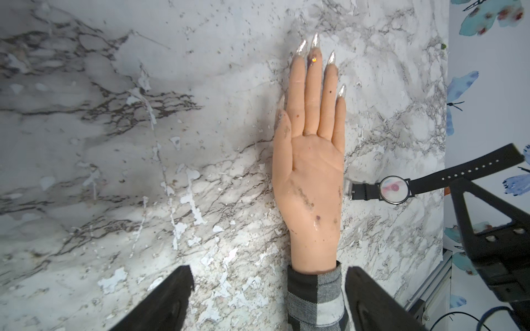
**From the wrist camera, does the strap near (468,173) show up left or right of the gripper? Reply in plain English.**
Horizontally, the strap near (468,173) is offset from the gripper to the right.

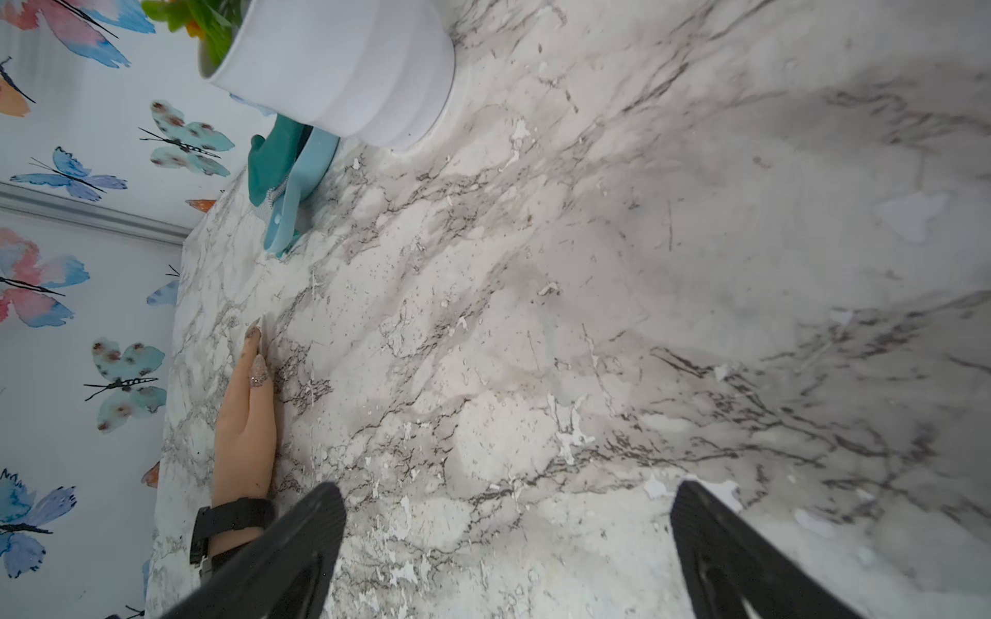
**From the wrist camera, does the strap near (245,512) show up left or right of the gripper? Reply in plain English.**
Horizontally, the strap near (245,512) is offset from the gripper to the left.

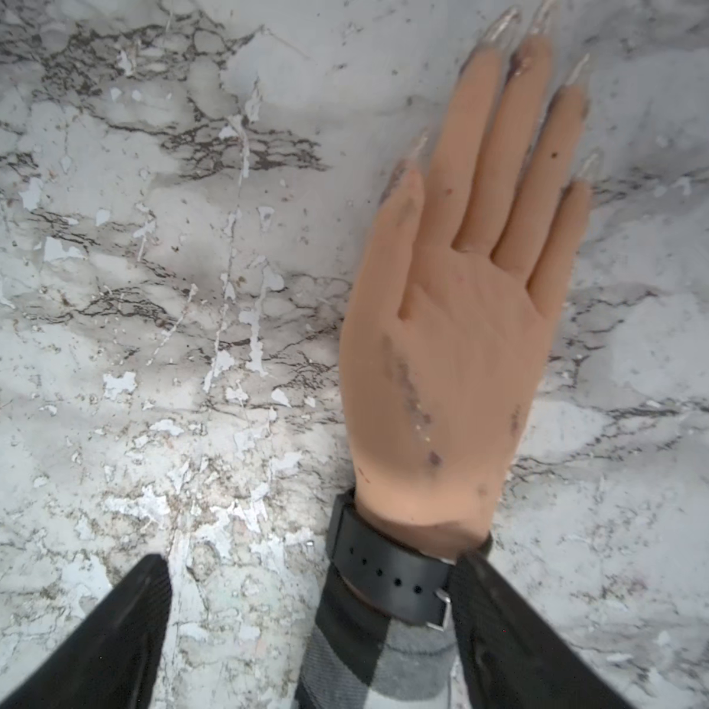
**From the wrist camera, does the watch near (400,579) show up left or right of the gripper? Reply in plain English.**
Horizontally, the watch near (400,579) is offset from the gripper to the right.

